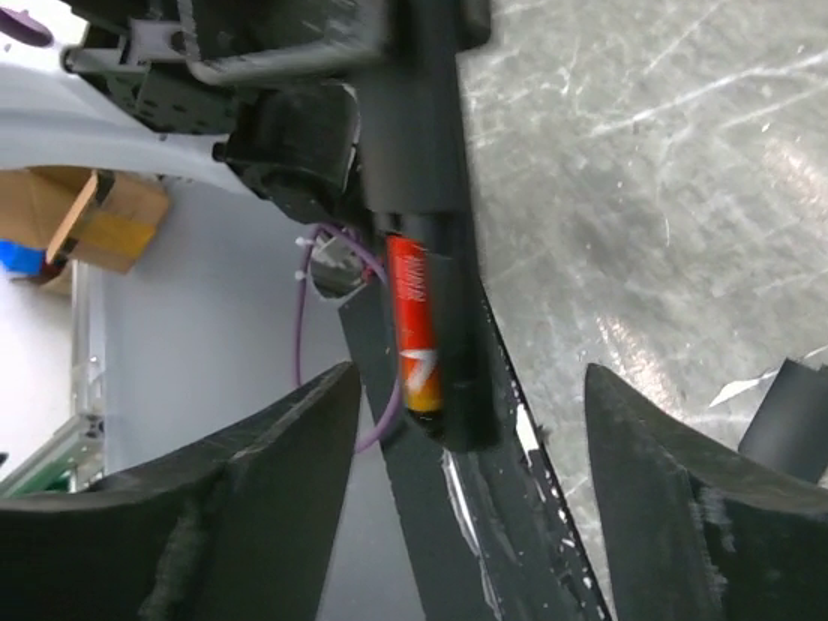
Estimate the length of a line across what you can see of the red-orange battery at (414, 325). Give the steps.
Actual size ≈ 4.3 cm
Endpoints: (405, 237), (425, 418)
Apparent size = √((425 − 405)² + (418 − 237)²) = 182 px
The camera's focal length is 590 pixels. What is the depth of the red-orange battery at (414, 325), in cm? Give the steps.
Depth = focal length × actual size ÷ apparent size = 590 × 4.3 ÷ 182 = 13.9 cm
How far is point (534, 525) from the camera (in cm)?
35.2
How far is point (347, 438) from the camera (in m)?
0.139
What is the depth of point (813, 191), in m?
0.314
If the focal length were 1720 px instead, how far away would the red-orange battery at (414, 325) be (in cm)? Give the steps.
Depth = focal length × actual size ÷ apparent size = 1720 × 4.3 ÷ 182 = 40.6 cm
